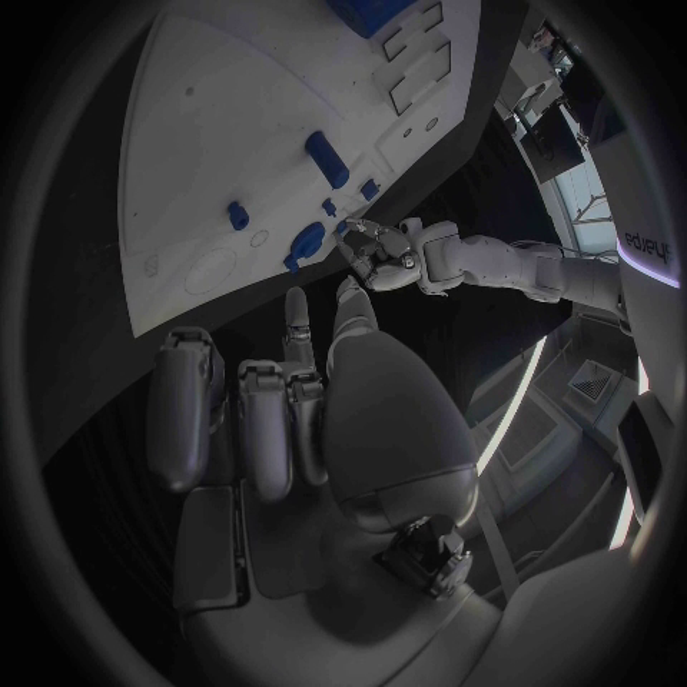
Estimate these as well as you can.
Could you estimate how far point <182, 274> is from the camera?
Looks like 0.140 m.
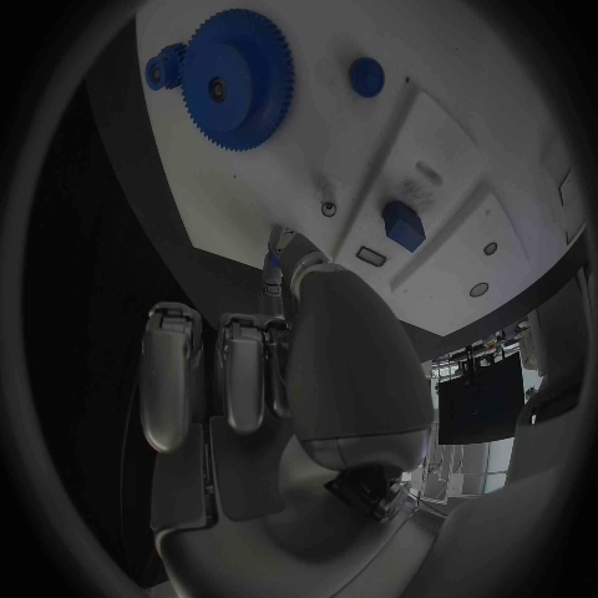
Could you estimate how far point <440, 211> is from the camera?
Looks like 0.080 m.
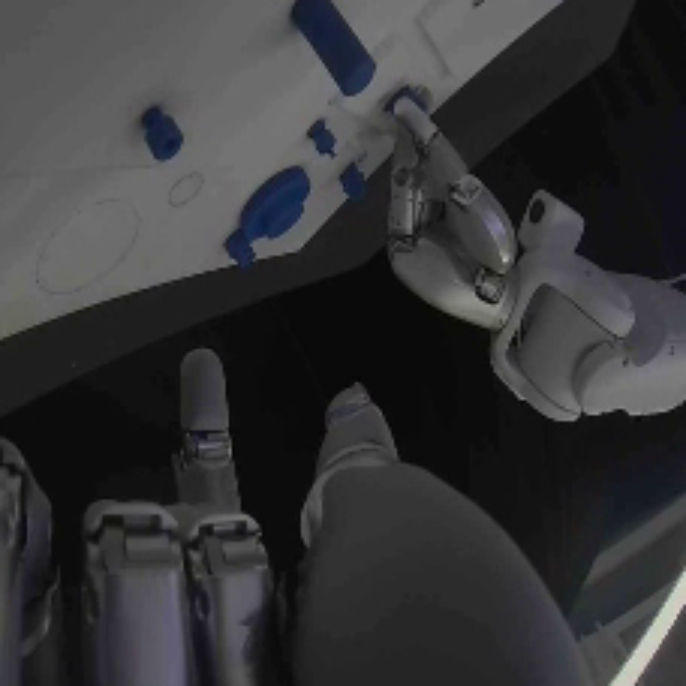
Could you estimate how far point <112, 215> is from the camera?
Looks like 0.191 m.
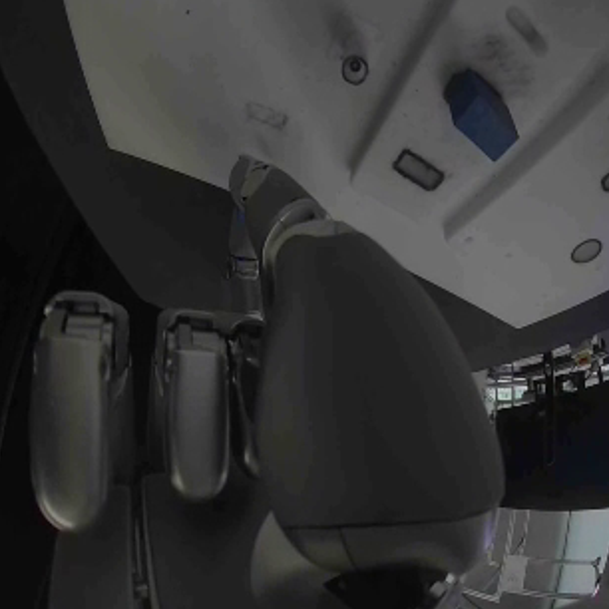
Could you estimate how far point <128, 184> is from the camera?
Looks like 0.183 m.
